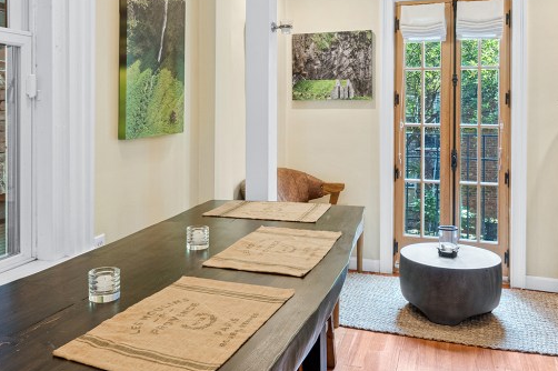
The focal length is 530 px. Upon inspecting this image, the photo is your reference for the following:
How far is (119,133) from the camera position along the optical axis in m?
2.32

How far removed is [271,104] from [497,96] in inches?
90.2

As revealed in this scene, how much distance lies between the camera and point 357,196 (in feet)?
14.9

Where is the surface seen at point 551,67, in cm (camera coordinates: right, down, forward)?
(206, -90, 394)

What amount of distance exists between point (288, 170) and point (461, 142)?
1454 millimetres

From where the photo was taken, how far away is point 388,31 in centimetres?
436

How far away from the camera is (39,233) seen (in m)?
2.04

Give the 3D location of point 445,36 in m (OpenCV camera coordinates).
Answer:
(1.38, -1.25, 4.30)

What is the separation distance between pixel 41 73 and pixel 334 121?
9.57 ft

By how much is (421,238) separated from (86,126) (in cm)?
327

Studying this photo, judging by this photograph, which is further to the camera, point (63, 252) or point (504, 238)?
point (504, 238)

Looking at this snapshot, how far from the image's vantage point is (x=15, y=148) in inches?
76.9

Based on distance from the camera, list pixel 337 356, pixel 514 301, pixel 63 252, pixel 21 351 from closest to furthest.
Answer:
pixel 21 351 → pixel 63 252 → pixel 337 356 → pixel 514 301

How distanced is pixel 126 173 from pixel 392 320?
2017 millimetres

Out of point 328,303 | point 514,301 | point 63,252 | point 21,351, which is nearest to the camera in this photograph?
point 21,351

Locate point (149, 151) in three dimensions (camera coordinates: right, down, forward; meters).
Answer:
(-0.62, -0.17, 2.58)

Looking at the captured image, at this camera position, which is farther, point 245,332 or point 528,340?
point 528,340

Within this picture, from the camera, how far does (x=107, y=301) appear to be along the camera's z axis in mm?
1252

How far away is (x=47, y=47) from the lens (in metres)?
1.93

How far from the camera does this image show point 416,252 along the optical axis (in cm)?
362

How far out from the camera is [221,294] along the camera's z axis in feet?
4.21

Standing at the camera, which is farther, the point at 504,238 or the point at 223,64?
the point at 504,238

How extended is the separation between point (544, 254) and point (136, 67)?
3.38 metres
